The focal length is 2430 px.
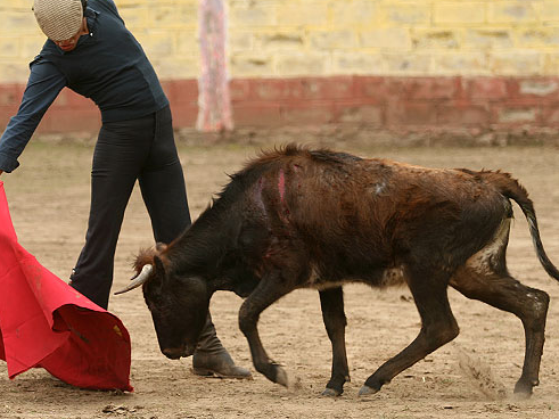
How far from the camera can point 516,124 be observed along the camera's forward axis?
102 ft

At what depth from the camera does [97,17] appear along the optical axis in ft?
38.5

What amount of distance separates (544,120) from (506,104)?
21.0 inches

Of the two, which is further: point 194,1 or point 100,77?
point 194,1

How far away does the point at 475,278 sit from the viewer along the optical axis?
452 inches

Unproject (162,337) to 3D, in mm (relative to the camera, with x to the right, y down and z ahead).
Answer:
(-572, 624, 11822)

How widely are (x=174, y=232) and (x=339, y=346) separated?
126 cm

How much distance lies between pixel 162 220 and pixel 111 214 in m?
0.55

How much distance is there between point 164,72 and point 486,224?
20.1 meters

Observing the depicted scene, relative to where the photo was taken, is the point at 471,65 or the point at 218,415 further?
the point at 471,65

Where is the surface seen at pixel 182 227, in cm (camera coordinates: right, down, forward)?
(-50, 9, 1254)

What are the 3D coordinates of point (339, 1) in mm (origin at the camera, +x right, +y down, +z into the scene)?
(765, -2634, 30738)

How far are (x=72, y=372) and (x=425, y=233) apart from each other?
195cm

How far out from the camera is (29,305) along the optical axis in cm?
1141

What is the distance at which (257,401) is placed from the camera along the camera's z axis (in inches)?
441

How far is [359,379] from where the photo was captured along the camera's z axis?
12188mm

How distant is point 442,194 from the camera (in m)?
11.2

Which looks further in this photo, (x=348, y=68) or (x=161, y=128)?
(x=348, y=68)

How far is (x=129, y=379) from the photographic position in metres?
11.7

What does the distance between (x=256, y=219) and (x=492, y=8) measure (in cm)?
1951

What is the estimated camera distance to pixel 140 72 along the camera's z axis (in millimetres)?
11914
